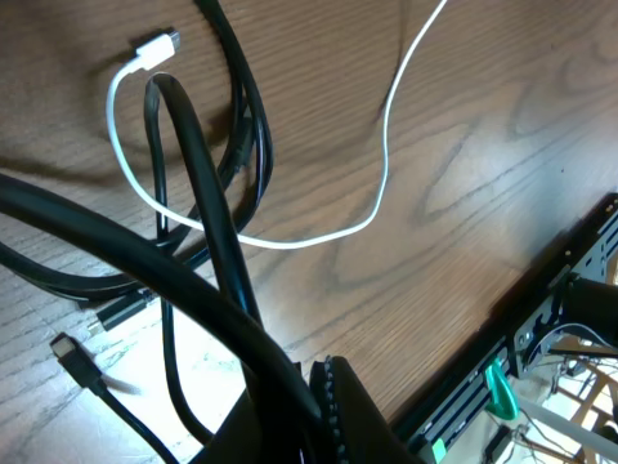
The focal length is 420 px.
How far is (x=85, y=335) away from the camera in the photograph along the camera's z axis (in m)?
0.201

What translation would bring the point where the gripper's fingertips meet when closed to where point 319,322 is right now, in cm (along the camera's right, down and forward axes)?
(0.9, 2.9, 19.3)

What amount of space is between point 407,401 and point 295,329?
0.156 m

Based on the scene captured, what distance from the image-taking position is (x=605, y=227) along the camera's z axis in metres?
0.508

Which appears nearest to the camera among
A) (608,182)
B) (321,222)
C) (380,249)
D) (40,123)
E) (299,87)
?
(40,123)

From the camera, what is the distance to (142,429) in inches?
8.82

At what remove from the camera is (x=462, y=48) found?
32.4cm

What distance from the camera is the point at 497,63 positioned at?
353mm

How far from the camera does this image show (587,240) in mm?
490

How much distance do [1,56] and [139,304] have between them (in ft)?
0.401

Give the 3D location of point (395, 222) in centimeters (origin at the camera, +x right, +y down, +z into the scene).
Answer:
(6.5, -0.7, 31.5)

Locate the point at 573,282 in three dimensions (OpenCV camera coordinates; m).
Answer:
(0.280, 0.054, 0.441)

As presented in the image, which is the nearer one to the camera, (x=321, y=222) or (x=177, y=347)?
(x=177, y=347)

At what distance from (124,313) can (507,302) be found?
1.258ft

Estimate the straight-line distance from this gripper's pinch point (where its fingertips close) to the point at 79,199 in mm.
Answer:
147

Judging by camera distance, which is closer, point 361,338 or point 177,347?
point 177,347

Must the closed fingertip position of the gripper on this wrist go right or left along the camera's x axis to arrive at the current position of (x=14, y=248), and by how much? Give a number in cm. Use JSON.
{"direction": "left", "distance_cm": 12.5}

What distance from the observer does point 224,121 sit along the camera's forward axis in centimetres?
22.2

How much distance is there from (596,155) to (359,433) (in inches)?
22.47

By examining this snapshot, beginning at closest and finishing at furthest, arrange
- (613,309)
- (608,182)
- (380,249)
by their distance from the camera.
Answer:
1. (380,249)
2. (613,309)
3. (608,182)

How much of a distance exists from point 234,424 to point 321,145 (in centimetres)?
21.6

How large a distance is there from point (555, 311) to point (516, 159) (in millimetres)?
172

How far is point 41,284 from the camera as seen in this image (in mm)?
184

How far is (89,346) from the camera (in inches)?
7.98

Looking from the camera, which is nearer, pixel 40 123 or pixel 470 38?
pixel 40 123

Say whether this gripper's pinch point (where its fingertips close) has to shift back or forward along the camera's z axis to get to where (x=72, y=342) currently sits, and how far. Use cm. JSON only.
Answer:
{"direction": "forward", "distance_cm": 10.2}

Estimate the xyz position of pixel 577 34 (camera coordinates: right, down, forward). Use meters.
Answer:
(0.274, -0.202, 0.424)
